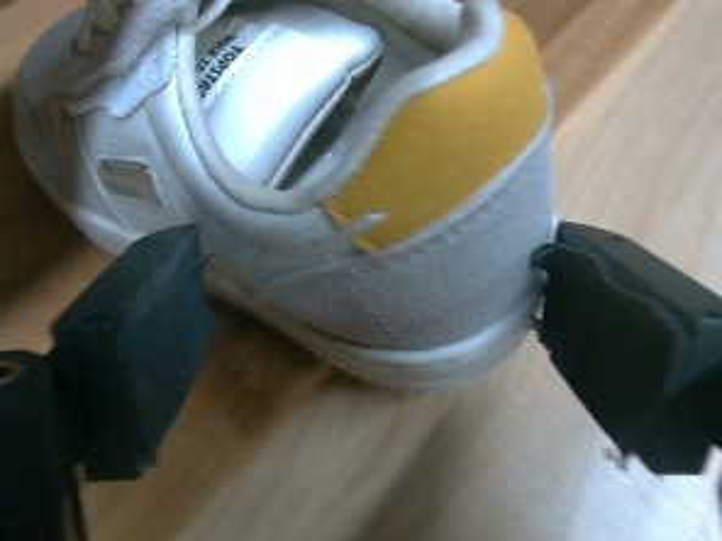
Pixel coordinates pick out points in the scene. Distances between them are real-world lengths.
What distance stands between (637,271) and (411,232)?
34mm

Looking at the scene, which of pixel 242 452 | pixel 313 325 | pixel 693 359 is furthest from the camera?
pixel 242 452

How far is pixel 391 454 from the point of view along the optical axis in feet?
0.410

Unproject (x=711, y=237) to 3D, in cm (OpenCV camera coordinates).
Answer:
(9.8, -0.9, 15.1)

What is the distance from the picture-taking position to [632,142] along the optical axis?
0.168 meters

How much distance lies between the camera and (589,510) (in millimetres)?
118

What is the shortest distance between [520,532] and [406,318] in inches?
2.39

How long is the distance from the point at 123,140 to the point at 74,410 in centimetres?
6.3

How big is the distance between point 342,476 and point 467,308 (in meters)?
0.056

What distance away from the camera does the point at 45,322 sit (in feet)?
0.463

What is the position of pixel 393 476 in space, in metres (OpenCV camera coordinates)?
(0.008, 0.048, 0.123)

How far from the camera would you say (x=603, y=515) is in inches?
4.63

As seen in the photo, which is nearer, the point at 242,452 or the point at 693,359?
the point at 693,359

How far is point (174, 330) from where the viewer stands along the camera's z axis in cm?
8.3

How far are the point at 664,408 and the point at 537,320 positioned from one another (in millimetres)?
32

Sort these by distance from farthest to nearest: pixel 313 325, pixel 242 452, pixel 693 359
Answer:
pixel 242 452 → pixel 313 325 → pixel 693 359

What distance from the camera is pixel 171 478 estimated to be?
0.398ft

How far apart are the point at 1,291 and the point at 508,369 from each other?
0.464ft

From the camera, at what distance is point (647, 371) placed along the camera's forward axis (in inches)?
2.99

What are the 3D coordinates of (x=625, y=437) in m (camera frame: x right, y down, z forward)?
(0.040, 0.025, 0.081)

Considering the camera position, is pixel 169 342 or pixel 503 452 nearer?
pixel 169 342

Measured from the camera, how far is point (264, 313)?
0.375ft
